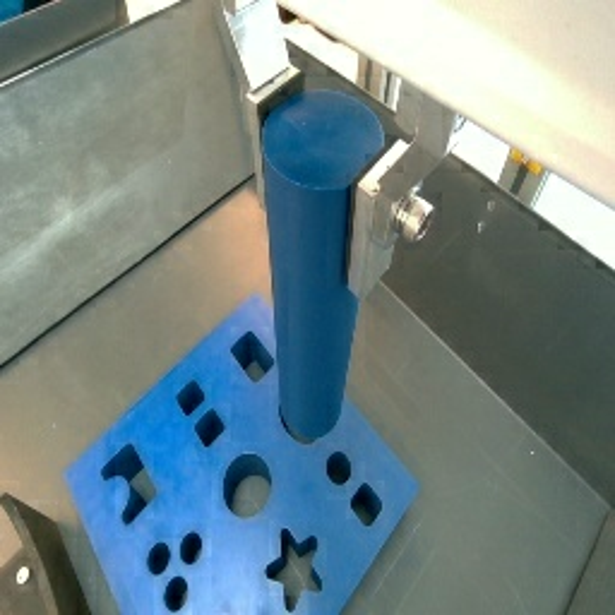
(1) Judge whether the flat blue block at (385, 493) lies more than 800 mm away from the camera. Reply YES or NO.
Solution: NO
(2) Is it the spot at (580, 426) or the spot at (301, 99) that's closer to the camera? Tell me briefly.
Solution: The spot at (301, 99), by the look of it.
(3) distance camera the spot at (404, 416)
[millimetres] A rough figure will do. Tell me briefly.
Solution: Maybe 413 mm.
